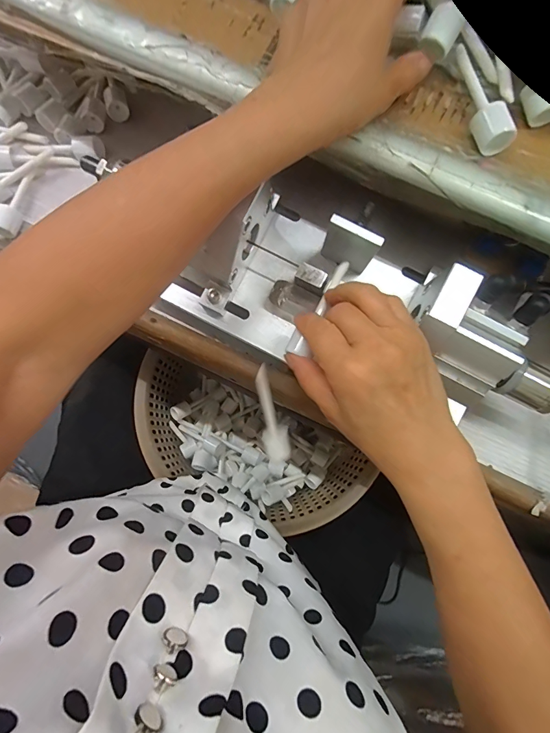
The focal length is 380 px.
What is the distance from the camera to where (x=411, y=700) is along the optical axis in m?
0.59

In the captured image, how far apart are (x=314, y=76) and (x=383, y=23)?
4.9 cm

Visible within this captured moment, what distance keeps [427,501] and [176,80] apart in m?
0.30

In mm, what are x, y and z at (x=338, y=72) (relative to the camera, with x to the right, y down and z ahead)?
(33, -151, 194)

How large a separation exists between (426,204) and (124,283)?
0.643ft

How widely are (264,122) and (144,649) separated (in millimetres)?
245

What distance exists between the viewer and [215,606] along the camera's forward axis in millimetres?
182

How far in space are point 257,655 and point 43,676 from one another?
101 millimetres

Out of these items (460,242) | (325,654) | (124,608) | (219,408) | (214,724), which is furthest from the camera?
(219,408)

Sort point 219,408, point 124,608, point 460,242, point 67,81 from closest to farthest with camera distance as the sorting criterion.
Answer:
point 124,608
point 460,242
point 67,81
point 219,408

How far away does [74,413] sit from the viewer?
0.46 metres

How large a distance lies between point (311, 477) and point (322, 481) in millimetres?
15

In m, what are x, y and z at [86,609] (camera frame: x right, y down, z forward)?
(-0.074, 0.095, 0.148)

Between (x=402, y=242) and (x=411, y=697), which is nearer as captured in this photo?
(x=402, y=242)

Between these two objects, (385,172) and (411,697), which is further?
(411,697)

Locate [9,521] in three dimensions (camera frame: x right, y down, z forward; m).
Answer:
(-0.115, 0.067, 0.164)

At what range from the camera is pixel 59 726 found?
116 millimetres

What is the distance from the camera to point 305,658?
0.19m

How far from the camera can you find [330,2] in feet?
0.64

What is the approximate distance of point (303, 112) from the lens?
192 millimetres

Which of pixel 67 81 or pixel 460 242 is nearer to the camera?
pixel 460 242

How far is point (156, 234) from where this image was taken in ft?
0.62

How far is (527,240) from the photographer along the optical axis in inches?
9.37
